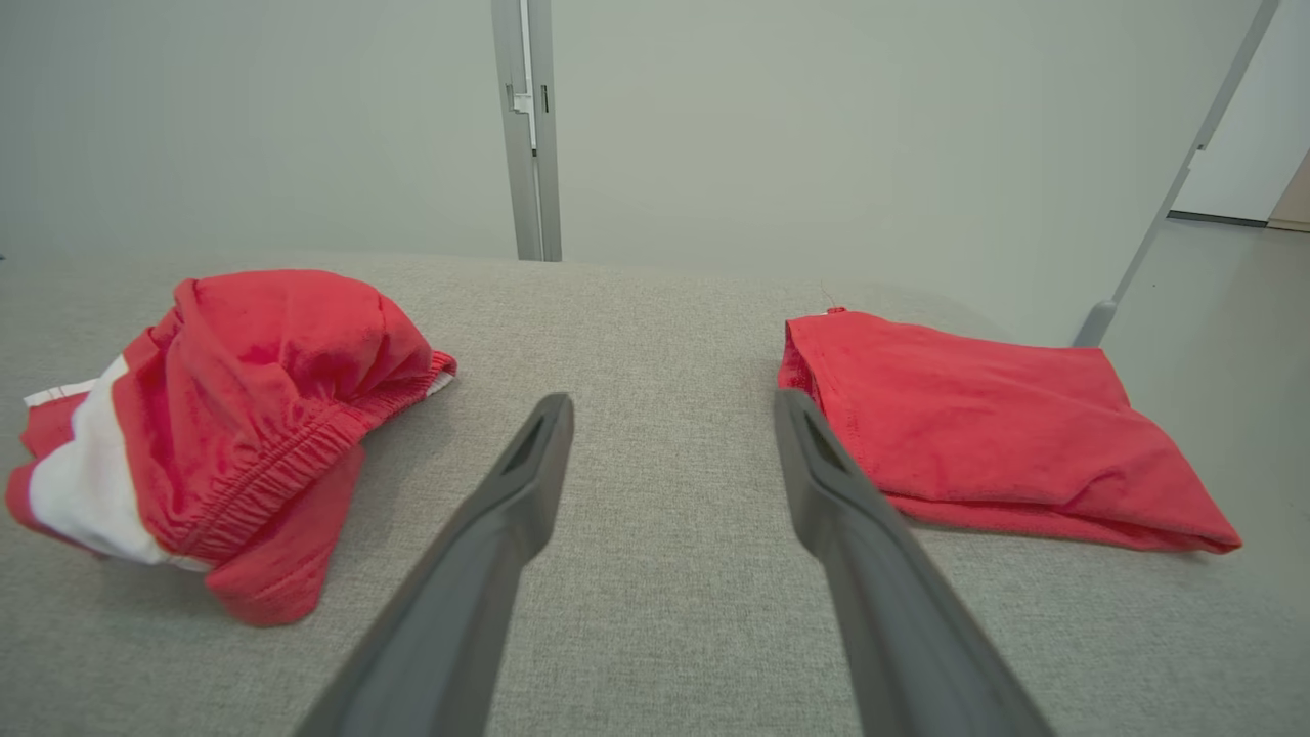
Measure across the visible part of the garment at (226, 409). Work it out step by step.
Real span ≈ 12.9 cm
Opposite edges: (135, 561), (310, 270)
Span in the image = √((310 − 135)² + (561 − 270)²) = 340 px
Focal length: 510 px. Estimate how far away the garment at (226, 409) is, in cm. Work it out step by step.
Depth = focal length × real span / span in the image = 510 × 12.9 / 340 = 19.4 cm
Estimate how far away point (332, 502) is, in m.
0.211
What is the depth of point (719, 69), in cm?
70.6
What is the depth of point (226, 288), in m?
0.217
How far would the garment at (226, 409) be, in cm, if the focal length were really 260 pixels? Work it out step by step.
Depth = focal length × real span / span in the image = 260 × 12.9 / 340 = 9.9 cm
